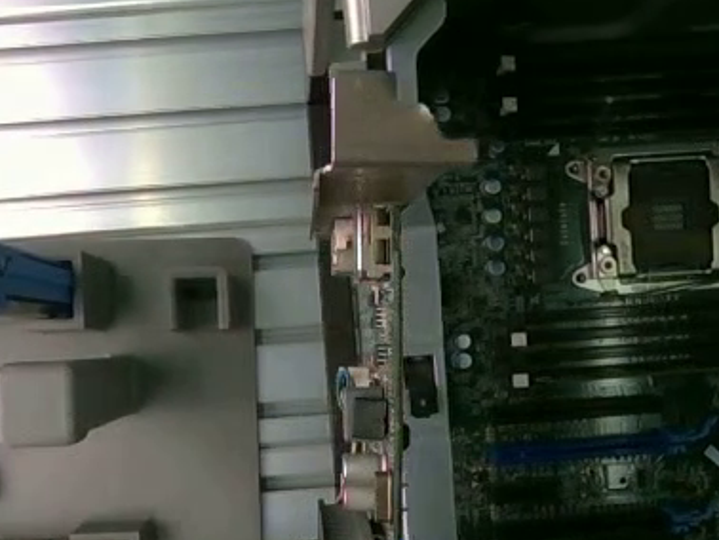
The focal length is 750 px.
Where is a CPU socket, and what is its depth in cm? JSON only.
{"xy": [668, 208], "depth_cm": 38.1}
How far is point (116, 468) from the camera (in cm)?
39.9
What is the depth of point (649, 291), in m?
0.384
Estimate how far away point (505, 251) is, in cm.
38.3
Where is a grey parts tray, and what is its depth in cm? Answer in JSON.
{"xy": [56, 476], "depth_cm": 39.8}
